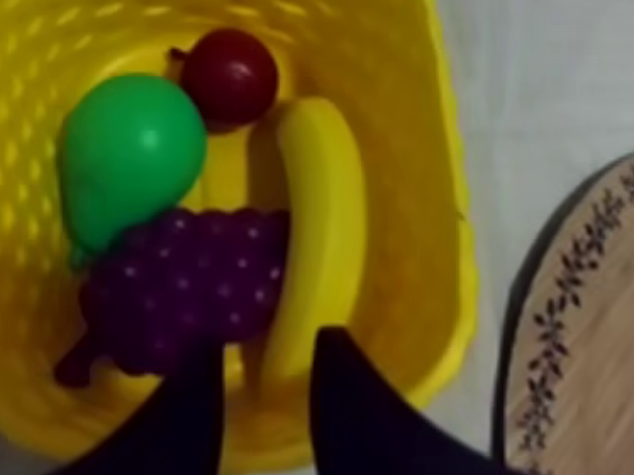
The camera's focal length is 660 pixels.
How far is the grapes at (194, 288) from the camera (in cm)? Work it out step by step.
Actual span ≈ 8.8 cm
Edges: (81, 304), (282, 277)
Span in pixels = √((282 - 81)² + (304 - 277)²) = 203 px
Distance = focal length × actual span / span in pixels = 660 × 8.8 / 203 = 28.6 cm
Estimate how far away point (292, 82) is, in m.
0.361
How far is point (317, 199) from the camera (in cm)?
28.8
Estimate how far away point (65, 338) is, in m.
0.284
